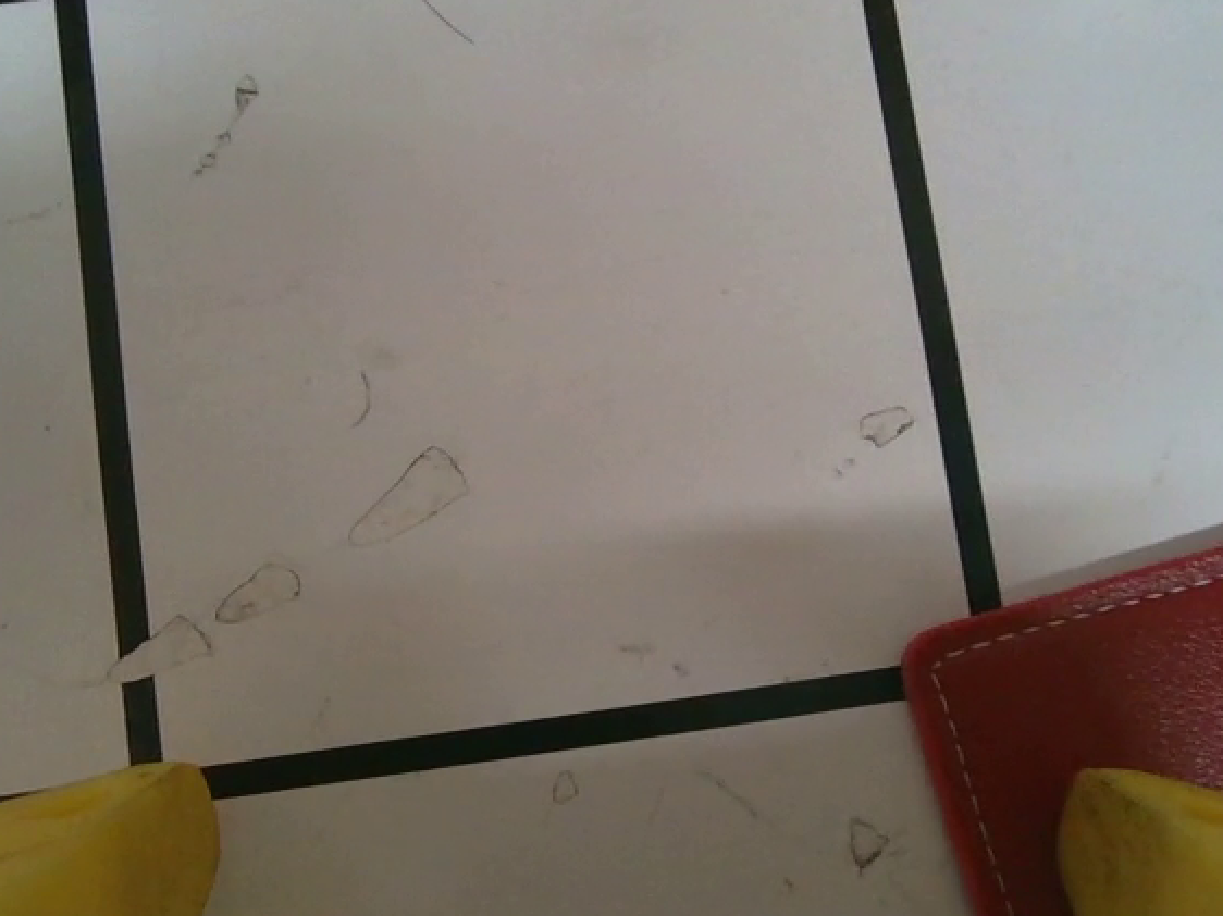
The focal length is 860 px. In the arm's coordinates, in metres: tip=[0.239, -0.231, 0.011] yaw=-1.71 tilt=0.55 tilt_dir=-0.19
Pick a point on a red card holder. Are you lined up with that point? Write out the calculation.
Red card holder: pixel (1182, 666)
Spot straight below the gripper: (635, 797)
Gap right in the image ≈ 0.063 m
Gap up in the image ≈ 0.015 m
Image right, in the arm's axes = (cos(yaw), sin(yaw)) = (cos(-1.71), sin(-1.71)) = (-0.139, -0.990)
Image up, in the arm's axes = (-sin(yaw), cos(yaw)) = (0.990, -0.139)
Move = gap right × image right + gap up × image up = 0.063 × (-0.139, -0.990) + 0.015 × (0.990, -0.139) = (0.006, -0.064) m
New position = tip + move = (0.239, -0.231) + (0.006, -0.064) = (0.245, -0.295) m
Length of the move = √(0.006² + (-0.064)²) = 0.064 m
Lined up (within 0.02 m)? 0.064 ≥ 0.02, so no
